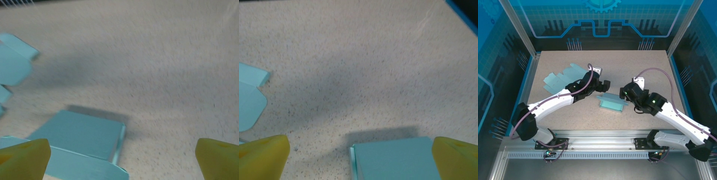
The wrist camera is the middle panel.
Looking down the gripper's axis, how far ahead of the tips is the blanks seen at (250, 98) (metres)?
~0.17 meters
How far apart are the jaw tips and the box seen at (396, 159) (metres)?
~0.15 meters
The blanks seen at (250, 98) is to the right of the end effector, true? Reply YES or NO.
NO
